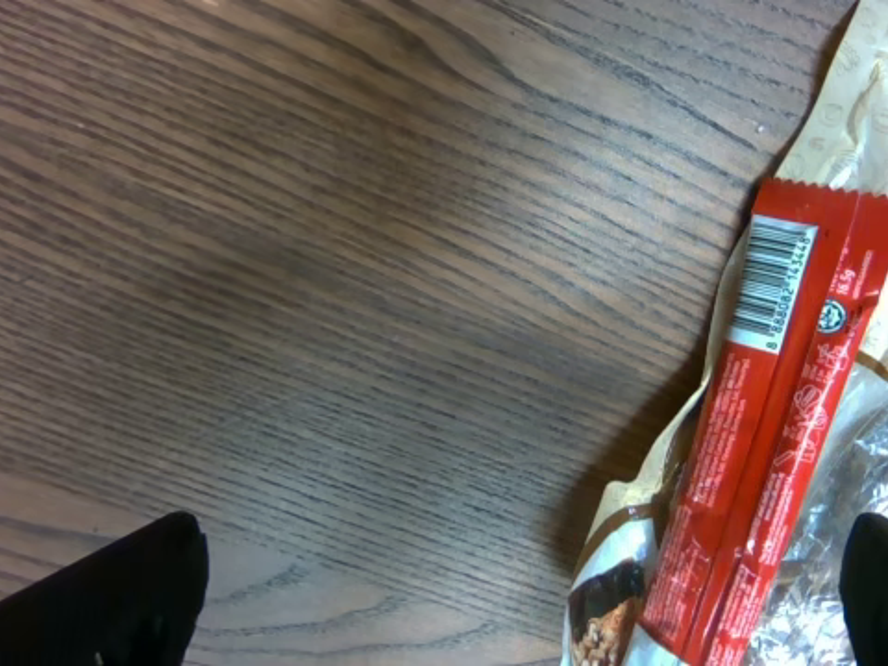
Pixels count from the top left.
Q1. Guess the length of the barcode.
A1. 3.2 cm.

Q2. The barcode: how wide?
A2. 1.3 cm.

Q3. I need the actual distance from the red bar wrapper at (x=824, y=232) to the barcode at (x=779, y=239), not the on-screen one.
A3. 1.0 cm.

